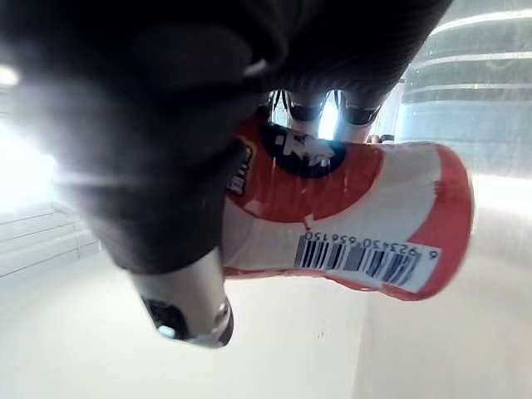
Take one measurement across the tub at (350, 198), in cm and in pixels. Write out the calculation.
Physical size ≈ 5.4 cm
Opposite edges: (339, 283), (358, 143)
Size in pixels = √((358 - 339)² + (283 - 143)²) = 141 px
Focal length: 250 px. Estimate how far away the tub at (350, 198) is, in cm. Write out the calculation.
Distance from the camera = focal length × physical size / size in pixels = 250 × 5.4 / 141 = 9.6 cm
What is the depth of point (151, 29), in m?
0.04
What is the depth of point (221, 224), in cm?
7.4
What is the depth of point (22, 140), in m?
0.05
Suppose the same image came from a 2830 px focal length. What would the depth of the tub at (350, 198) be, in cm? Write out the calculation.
Distance from the camera = focal length × physical size / size in pixels = 2830 × 5.4 / 141 = 108.4 cm
